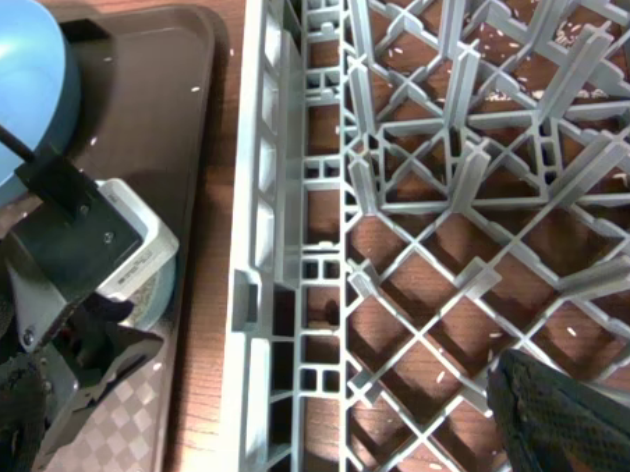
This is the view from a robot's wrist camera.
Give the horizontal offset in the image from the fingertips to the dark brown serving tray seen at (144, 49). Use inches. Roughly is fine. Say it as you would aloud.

Left by four inches.

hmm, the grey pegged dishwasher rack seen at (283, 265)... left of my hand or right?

Right.

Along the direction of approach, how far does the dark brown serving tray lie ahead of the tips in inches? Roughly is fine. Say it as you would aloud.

Fourteen inches.

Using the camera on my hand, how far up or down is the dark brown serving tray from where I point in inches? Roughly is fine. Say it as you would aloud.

Up by two inches.

